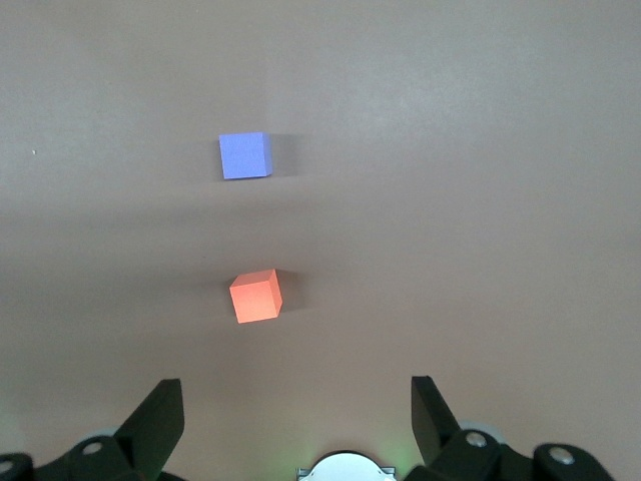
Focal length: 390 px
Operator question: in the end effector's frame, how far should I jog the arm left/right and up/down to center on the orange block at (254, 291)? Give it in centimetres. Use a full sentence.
Aligning the claw with the orange block at (254, 291) in the gripper frame takes 8.8 cm to the left and 6.3 cm down.
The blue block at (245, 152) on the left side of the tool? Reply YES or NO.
YES
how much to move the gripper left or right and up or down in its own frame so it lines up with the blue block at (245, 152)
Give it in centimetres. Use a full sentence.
To center the blue block at (245, 152) on the tool axis, the gripper moves 9.1 cm to the left and 13.8 cm up.
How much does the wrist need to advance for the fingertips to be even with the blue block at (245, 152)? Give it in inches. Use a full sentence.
Along the gripper's pointing direction, the blue block at (245, 152) lies ahead of the fingertips by 15.2 in.
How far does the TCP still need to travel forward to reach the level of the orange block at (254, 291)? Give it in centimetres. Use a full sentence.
Moving straight along its axis, the tool tip reaches the level of the orange block at (254, 291) after 41.8 cm.
